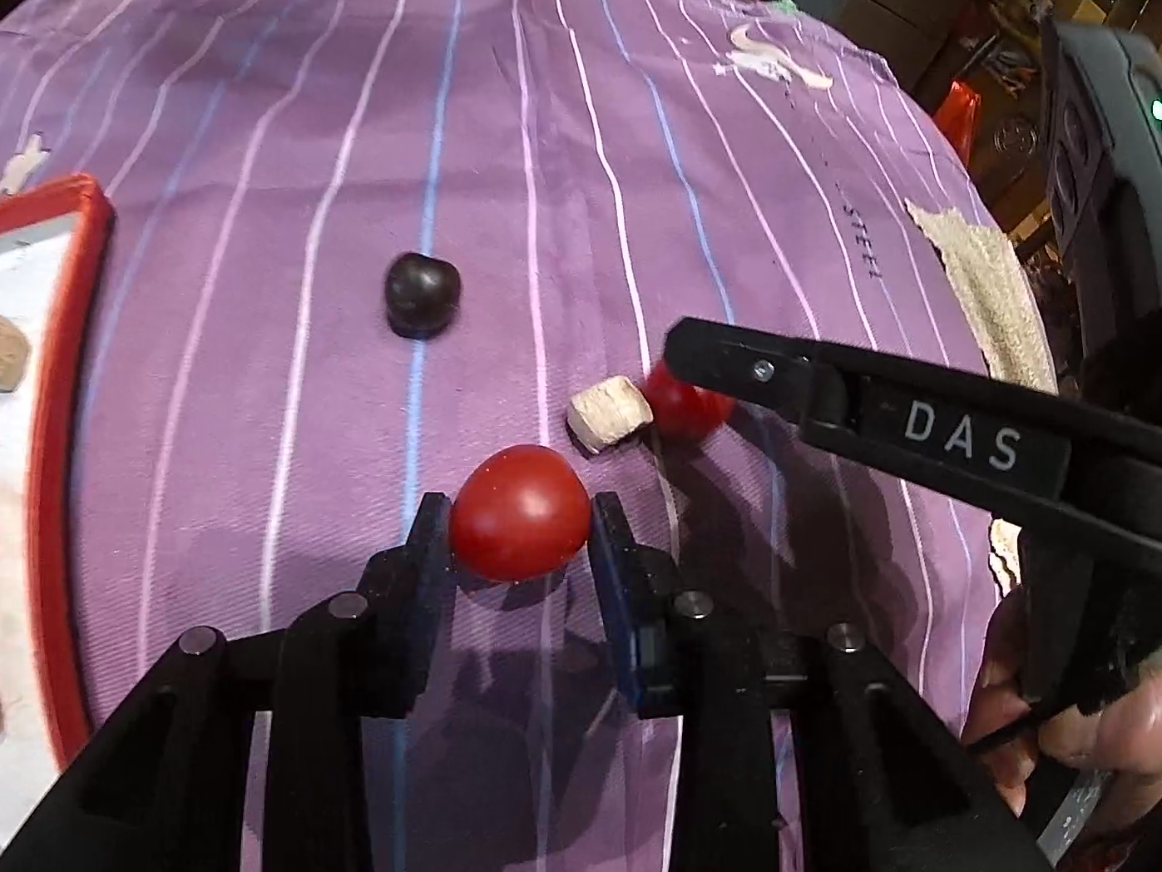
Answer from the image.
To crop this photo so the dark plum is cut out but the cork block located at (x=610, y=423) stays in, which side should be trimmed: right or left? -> left
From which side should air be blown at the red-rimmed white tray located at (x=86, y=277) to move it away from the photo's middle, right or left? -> right
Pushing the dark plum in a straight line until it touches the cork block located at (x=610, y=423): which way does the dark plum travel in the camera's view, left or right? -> right
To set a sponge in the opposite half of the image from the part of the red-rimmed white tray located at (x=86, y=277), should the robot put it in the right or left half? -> right
